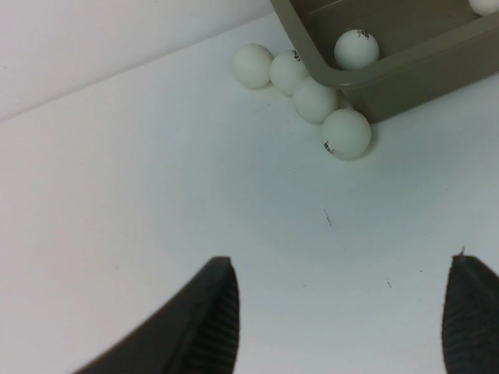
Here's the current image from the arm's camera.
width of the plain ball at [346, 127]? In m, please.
0.038m.
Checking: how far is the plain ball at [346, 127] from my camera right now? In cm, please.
43.0cm.
